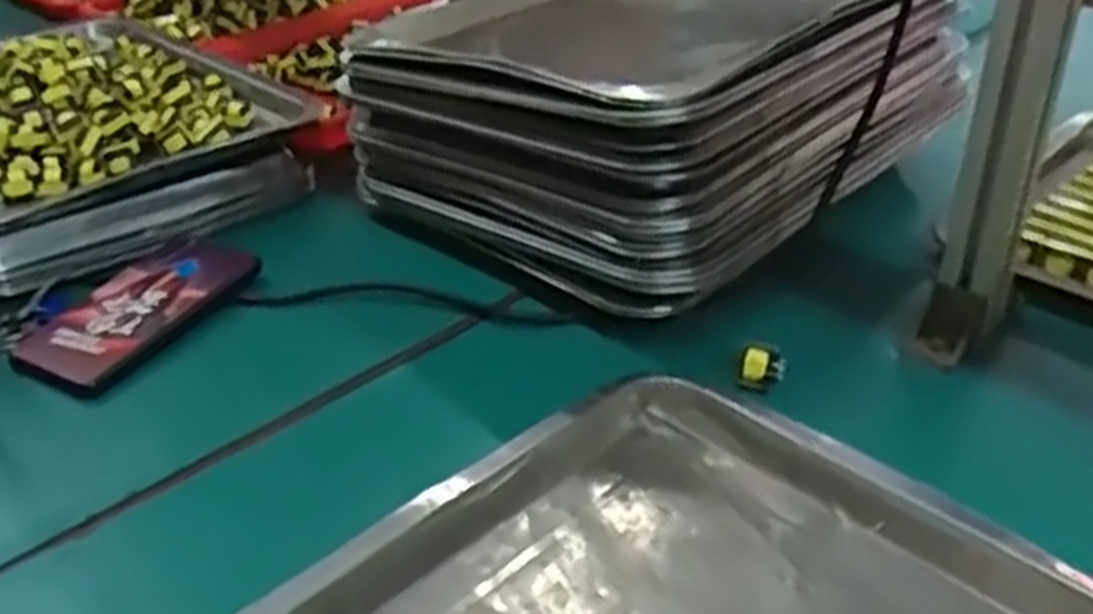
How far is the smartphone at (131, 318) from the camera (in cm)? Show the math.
Edges: (21, 371), (254, 255)
True span across the view ≈ 16.1 cm
Span in pixels = √((254 − 21)² + (371 − 255)²) = 260 px
Focal length ≈ 1050 px
Depth = focal length × true span ÷ span in pixels = 1050 × 16.1 ÷ 260 = 65.0 cm
